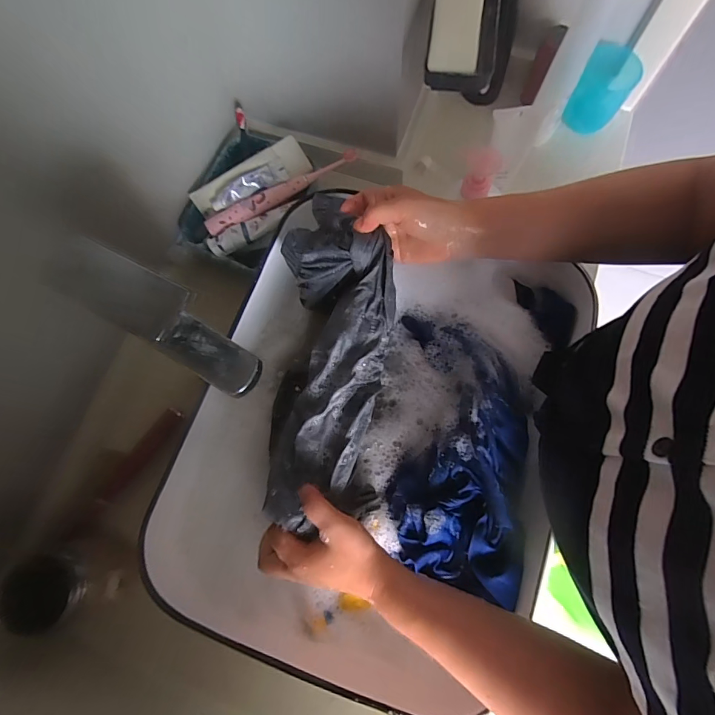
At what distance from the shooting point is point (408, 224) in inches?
15.25

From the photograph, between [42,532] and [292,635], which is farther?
[42,532]

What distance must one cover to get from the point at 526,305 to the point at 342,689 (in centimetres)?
45.0

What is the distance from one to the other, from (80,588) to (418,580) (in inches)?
14.08

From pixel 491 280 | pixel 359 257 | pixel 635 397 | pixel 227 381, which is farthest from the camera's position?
pixel 491 280

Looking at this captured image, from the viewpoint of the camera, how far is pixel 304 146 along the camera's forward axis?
648mm

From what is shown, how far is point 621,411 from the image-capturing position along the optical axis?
0.789 feet

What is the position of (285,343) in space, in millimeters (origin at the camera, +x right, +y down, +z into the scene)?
(-90, -18, 514)

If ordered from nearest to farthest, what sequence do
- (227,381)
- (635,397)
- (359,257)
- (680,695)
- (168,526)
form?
(680,695) < (635,397) < (227,381) < (359,257) < (168,526)

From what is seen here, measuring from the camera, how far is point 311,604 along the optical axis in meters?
0.429

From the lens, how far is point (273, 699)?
51.6cm

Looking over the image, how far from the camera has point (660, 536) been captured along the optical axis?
19.4 centimetres

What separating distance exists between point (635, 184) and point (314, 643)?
526mm

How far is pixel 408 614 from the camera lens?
33.1 cm

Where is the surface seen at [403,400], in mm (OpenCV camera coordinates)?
(57, 52, 498)

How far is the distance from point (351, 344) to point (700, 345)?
272mm

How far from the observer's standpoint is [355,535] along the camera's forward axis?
36.0 cm

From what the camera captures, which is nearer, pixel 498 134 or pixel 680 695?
pixel 680 695

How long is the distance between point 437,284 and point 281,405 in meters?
0.252

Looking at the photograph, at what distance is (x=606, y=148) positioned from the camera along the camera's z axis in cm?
75.1

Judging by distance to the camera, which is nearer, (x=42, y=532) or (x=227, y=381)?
(x=227, y=381)

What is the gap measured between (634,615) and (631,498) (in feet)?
0.187

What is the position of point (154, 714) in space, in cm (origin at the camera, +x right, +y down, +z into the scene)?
(-21.8, 38.4, 44.5)
